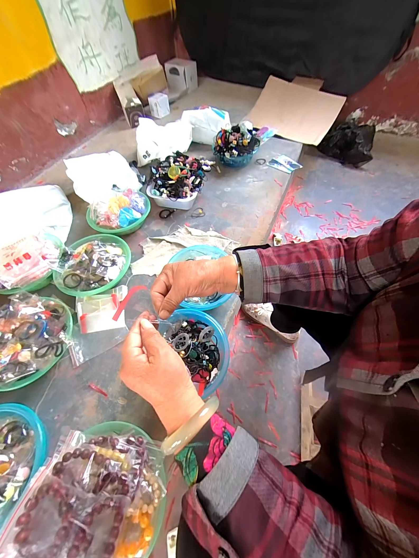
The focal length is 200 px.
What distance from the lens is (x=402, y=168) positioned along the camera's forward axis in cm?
132.8

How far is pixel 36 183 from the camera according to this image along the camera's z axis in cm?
103.9

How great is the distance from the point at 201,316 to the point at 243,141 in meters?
0.840

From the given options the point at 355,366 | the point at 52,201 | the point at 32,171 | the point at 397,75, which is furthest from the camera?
the point at 397,75

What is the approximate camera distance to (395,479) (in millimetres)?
157

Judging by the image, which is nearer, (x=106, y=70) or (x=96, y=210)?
(x=96, y=210)

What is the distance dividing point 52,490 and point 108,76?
1.986 metres

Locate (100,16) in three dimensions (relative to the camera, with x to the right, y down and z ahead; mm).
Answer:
(-625, -1512, 1163)

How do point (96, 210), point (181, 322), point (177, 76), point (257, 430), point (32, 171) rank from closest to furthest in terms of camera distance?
point (181, 322) → point (257, 430) → point (96, 210) → point (32, 171) → point (177, 76)

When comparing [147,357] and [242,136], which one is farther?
[242,136]

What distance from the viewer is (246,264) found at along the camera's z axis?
29.6 centimetres

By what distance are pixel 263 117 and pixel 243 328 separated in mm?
1404

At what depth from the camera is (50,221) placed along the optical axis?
34.27 inches

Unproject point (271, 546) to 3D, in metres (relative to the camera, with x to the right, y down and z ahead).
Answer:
(0.050, 0.217, 0.164)

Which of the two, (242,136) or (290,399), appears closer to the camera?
(290,399)

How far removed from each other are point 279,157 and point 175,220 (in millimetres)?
669

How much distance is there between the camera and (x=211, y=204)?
900 mm

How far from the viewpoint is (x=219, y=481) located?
182 mm

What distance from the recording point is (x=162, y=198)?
0.824 m

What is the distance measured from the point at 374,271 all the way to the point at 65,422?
712 mm

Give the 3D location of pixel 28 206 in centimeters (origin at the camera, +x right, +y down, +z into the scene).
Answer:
(-79.3, -31.6, 88.5)

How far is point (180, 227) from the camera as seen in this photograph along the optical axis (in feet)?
2.707

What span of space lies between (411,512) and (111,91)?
2.008 metres
